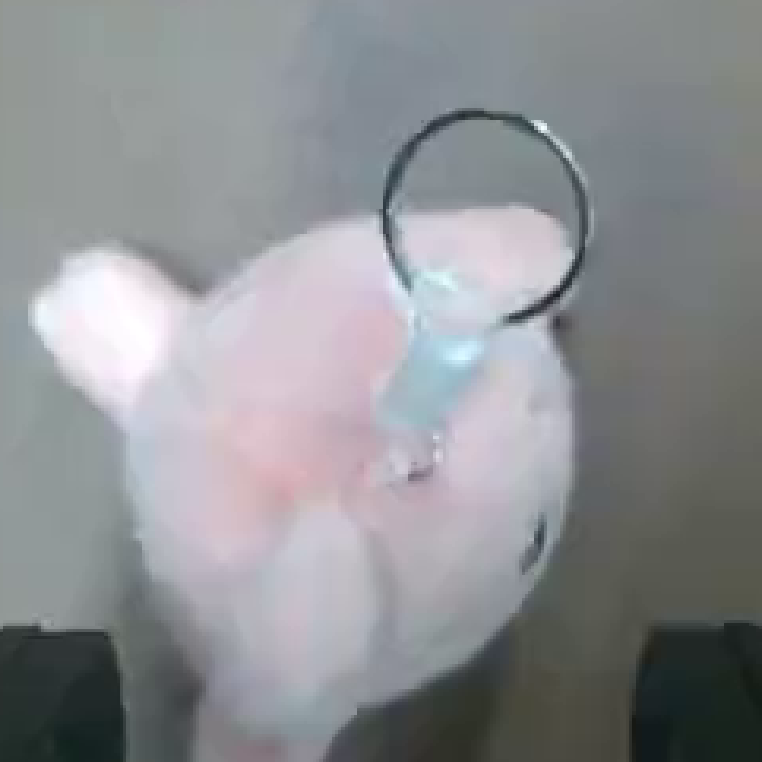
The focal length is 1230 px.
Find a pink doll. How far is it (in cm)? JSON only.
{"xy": [327, 573], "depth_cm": 15.6}
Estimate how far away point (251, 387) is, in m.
0.168
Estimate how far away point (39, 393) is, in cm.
24.0
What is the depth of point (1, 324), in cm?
24.1
